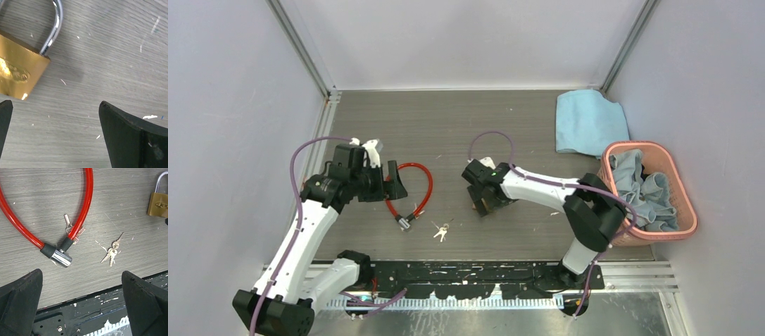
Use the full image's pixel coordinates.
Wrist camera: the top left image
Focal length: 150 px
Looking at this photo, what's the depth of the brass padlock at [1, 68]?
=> approximately 4.7 inches
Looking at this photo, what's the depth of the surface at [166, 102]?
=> approximately 10.2 inches
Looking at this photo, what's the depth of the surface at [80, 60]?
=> approximately 6.4 inches
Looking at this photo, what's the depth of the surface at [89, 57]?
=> approximately 6.5 inches
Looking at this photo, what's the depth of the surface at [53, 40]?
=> approximately 5.5 inches
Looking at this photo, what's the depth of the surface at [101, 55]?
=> approximately 6.7 inches
